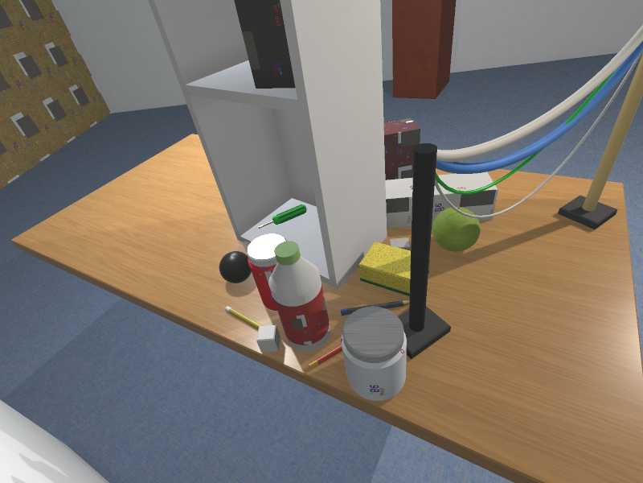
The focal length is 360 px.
The estimated distance from the pen at (243,317) to the spot at pixel (219,94) is 33.2 cm.
The estimated depth of the pencil at (384,304) from the camera is 54.2 cm.
Between the spot at pixel (142,182) and the bottle at (299,299), the more distant from the lens is the spot at pixel (142,182).
From the look of it, the spot at pixel (387,162) is 71.1 cm from the camera.
The Euclidean distance from the bottle at (299,299) to the pencil at (384,304) measures 16.3 cm.
The real-world distance between the spot at pixel (387,210) and the screwdriver at (287,215) is approximately 20.3 cm.
Between the spot at pixel (286,433) and the pen at (243,317), the nearer to the camera turns out to be the pen at (243,317).
